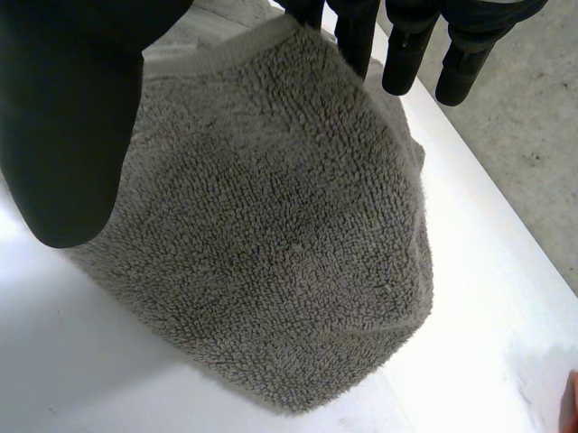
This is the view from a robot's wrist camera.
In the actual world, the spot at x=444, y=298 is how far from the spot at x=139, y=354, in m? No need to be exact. 0.27 metres
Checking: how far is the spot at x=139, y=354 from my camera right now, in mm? 153 millimetres
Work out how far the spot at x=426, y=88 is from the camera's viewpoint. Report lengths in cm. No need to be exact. 71 centimetres
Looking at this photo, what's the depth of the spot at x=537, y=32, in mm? 577 millimetres
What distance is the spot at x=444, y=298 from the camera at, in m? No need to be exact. 0.32 metres
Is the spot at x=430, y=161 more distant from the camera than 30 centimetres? yes
